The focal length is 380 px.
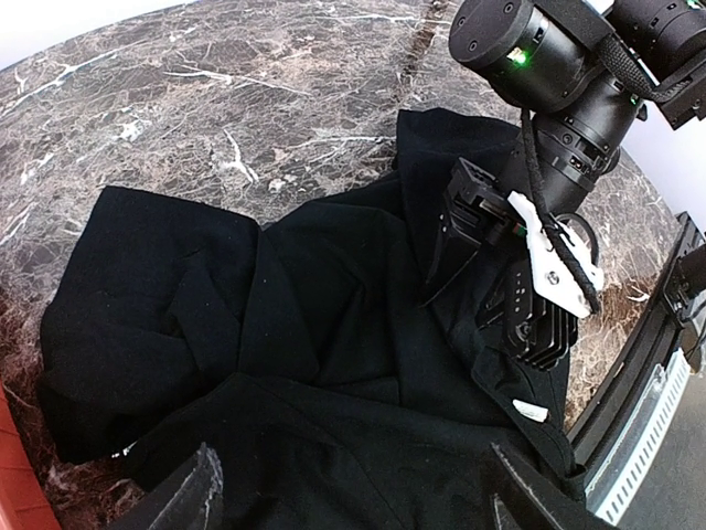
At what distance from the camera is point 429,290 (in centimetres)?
25.8

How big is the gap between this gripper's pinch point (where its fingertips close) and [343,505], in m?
0.14

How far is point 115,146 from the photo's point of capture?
298 mm

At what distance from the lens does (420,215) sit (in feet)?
0.97

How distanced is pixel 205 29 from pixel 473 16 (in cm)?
38.9

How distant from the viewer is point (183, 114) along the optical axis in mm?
330

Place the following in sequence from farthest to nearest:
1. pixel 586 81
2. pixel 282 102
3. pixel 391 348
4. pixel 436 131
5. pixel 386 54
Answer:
1. pixel 386 54
2. pixel 282 102
3. pixel 436 131
4. pixel 391 348
5. pixel 586 81

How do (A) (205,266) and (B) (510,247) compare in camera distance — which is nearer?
(B) (510,247)

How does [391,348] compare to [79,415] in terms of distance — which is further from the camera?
[391,348]

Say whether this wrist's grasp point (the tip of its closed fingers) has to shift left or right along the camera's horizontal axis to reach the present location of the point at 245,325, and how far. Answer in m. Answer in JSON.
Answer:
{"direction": "left", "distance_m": 0.062}

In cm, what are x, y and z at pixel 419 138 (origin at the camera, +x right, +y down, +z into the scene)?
(6.9, -11.6, 32.6)

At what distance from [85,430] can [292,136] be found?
300 mm

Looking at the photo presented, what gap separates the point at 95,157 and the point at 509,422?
1.369ft

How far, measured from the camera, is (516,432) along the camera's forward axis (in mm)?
245

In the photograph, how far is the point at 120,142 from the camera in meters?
0.30

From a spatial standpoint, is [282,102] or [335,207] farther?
[282,102]

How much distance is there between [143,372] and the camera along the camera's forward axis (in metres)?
0.19

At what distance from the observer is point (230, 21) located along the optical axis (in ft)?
1.37

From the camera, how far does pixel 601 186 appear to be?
45.2cm

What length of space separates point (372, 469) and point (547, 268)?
0.537 feet

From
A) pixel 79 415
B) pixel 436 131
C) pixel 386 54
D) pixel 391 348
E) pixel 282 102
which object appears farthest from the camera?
pixel 386 54

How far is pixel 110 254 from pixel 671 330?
24.80 inches

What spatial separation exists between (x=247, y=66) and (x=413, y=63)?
0.731 feet

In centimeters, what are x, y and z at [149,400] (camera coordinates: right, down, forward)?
(-10.9, 7.5, 18.4)

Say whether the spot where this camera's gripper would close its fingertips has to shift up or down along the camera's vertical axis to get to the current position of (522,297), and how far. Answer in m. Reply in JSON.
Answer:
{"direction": "up", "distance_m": 0.040}

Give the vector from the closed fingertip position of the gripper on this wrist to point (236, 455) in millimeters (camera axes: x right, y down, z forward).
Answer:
(-64, 54, 100)

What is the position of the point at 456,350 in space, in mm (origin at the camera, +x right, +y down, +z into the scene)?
(82, 61, 264)
